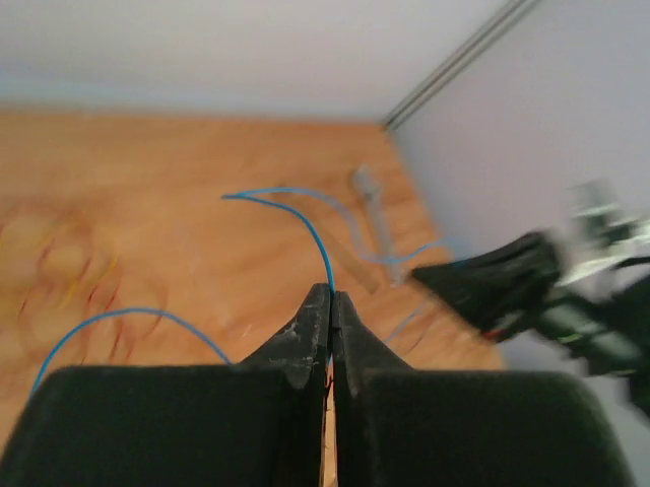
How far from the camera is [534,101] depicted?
772 millimetres

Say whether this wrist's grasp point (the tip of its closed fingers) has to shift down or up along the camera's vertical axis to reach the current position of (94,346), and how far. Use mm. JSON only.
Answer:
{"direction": "down", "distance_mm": 88}

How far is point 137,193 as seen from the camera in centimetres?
51.8

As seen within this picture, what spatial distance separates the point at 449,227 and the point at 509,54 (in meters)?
0.386

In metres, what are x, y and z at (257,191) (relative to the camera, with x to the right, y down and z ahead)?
(-0.119, -0.090, 0.640)

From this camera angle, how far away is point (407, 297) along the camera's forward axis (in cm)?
74.6

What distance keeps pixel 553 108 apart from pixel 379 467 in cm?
88.1

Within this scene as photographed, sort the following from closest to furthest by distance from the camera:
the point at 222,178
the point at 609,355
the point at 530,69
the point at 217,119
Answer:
1. the point at 609,355
2. the point at 222,178
3. the point at 217,119
4. the point at 530,69

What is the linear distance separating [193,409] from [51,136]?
578mm

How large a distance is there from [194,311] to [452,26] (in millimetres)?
699

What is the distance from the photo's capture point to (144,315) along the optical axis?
46.2 cm

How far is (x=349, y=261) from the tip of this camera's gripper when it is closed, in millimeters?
550

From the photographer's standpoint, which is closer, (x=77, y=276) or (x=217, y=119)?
(x=77, y=276)

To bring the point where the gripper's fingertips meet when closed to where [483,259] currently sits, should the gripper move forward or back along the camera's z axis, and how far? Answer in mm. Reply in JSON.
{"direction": "forward", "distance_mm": 215}

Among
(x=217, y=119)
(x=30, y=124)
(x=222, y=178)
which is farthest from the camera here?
(x=217, y=119)

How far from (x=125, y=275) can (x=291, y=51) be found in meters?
0.426

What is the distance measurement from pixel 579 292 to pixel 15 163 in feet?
1.949

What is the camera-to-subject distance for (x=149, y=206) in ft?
1.708

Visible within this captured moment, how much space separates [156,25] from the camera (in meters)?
0.487

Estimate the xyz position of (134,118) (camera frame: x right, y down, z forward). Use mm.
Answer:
(-281, -184, 561)

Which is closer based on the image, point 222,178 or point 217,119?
point 222,178

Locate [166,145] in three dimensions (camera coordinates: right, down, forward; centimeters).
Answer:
(-24.0, -14.8, 57.4)

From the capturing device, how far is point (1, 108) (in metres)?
0.462

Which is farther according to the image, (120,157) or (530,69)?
(530,69)

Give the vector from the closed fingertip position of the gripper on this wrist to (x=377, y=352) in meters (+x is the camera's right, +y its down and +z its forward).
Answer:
(0.011, 0.004, -0.064)

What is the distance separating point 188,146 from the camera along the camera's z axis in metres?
0.596

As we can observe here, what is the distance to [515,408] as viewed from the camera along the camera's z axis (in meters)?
0.032
